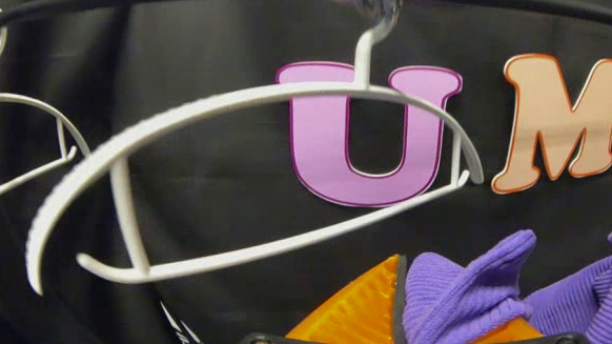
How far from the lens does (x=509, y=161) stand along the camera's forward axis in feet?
1.648

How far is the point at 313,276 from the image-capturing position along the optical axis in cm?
62.6

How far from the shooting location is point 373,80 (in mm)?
511

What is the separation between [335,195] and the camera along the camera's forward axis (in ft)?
1.924

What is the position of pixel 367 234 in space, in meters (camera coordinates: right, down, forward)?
(0.104, 0.128, 0.592)

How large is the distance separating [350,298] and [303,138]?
1.523 feet

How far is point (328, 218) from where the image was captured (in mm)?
598

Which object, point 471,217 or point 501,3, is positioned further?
point 471,217

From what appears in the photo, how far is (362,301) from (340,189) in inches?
18.59

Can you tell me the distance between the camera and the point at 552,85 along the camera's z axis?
428 millimetres

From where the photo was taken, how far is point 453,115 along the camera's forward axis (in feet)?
1.658

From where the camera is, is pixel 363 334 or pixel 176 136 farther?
pixel 176 136

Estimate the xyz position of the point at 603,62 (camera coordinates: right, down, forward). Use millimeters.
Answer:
(534, -208, 403)

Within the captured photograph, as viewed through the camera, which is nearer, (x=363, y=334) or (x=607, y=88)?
(x=363, y=334)

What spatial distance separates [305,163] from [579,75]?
21.23 inches

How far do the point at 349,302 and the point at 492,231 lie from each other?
0.577 m

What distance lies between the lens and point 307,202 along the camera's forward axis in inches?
23.40

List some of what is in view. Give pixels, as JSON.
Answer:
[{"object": "purple knit garment", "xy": [582, 309]}, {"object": "white hanger", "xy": [246, 173]}]
